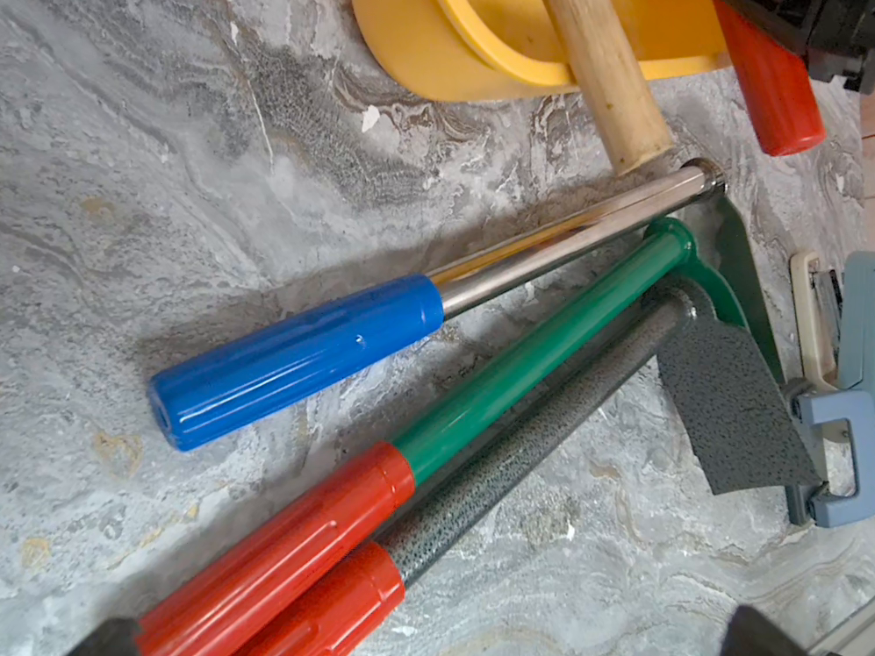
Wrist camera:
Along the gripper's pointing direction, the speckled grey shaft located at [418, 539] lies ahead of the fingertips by 10 centimetres.
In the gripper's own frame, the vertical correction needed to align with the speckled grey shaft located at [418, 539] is 9 centimetres down.
